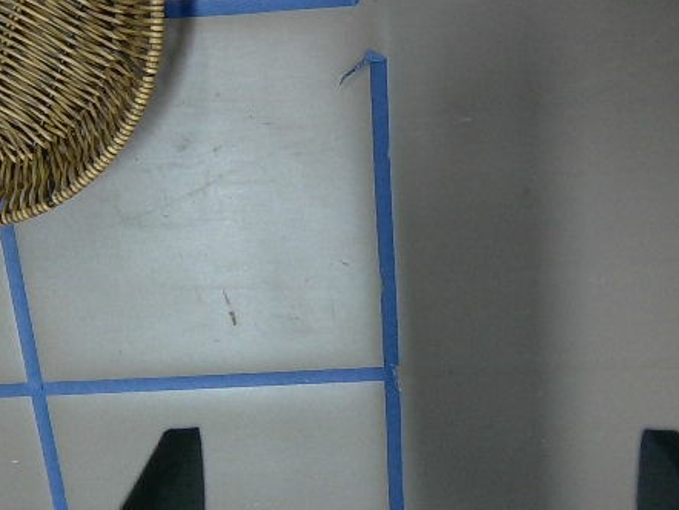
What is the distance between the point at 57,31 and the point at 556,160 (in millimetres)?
298

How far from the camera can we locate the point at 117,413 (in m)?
0.48

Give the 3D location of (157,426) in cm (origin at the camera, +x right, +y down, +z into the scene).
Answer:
(-12.2, 11.5, 48.7)

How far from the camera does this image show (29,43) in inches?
15.76

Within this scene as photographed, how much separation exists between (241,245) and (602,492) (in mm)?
297

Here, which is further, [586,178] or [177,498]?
[586,178]

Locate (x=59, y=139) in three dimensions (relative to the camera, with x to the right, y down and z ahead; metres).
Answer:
(-0.165, -0.068, 0.416)

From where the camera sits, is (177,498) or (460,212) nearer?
(177,498)

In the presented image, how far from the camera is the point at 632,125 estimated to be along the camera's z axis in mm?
409

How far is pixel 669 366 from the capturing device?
459mm

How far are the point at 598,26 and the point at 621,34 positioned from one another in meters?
0.01

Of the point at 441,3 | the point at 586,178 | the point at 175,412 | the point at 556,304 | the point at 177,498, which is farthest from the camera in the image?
the point at 175,412

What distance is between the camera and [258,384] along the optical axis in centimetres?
47.4

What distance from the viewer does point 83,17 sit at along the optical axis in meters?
0.40

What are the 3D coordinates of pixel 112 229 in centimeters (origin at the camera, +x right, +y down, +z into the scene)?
(-14.0, -1.6, 44.2)

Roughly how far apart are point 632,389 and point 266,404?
0.785ft

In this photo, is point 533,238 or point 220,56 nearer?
point 220,56

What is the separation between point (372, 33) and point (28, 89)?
202 millimetres

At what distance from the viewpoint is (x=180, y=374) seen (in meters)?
0.47

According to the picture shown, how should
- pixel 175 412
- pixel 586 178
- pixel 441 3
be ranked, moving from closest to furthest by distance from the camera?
pixel 441 3 < pixel 586 178 < pixel 175 412

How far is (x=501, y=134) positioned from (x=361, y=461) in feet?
0.78

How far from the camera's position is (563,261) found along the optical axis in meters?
0.44

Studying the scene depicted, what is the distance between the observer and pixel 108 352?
18.50 inches
